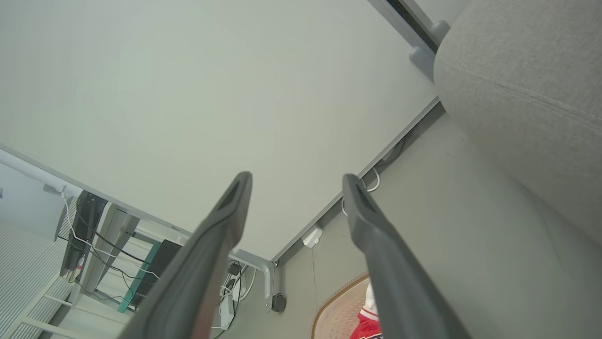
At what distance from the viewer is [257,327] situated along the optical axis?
1003 millimetres

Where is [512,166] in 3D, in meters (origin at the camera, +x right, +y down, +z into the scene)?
(0.284, -0.002, 0.298)

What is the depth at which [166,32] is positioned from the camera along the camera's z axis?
22.10 inches

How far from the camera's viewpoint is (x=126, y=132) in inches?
27.10

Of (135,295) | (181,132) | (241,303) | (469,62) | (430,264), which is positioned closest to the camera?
(469,62)

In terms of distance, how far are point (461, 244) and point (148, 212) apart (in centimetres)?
99.5

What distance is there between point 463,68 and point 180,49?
623mm

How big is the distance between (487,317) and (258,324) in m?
0.904

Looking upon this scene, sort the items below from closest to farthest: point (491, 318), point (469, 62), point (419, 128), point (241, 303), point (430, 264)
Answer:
point (469, 62) < point (491, 318) < point (430, 264) < point (419, 128) < point (241, 303)

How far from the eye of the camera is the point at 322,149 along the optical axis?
76.0cm

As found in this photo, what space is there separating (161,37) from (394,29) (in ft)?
1.963

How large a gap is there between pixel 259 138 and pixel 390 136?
16.67 inches

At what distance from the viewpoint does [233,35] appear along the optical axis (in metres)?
0.574

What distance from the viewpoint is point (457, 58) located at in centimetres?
31.0

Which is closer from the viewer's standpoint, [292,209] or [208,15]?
[208,15]

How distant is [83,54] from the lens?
57.0 centimetres

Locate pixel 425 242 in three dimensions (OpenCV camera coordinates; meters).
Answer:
(0.319, 0.190, 0.578)

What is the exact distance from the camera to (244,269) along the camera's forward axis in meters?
1.382

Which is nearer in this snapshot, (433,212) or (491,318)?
(491,318)

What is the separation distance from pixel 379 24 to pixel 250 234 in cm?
83.8

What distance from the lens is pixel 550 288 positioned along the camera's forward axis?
35.2 cm

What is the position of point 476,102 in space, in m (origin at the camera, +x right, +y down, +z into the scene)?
(0.221, -0.081, 0.281)
